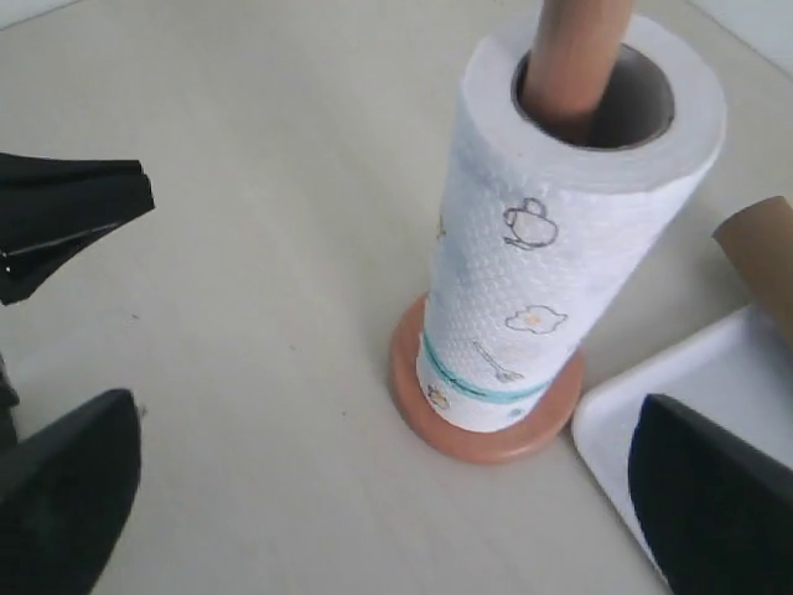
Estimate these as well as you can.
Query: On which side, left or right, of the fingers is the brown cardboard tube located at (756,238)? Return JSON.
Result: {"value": "right"}
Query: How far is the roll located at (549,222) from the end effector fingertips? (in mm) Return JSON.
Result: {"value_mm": 89}
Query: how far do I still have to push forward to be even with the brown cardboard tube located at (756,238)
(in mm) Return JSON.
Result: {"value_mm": 283}
